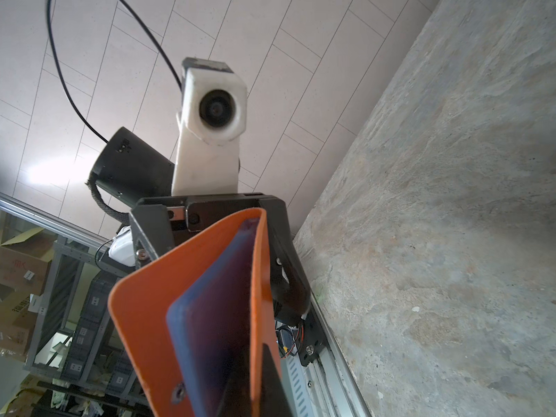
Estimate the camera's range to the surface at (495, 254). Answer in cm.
It's about 27.5 cm away.

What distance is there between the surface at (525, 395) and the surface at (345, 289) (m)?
Roughly 0.241 m in a straight line.

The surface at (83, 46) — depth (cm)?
It's 56.6 cm away.

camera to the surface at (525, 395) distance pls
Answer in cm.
20.8 cm.

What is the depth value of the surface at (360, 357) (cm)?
I'd estimate 34.8 cm.

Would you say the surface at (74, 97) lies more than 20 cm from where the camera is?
Yes.

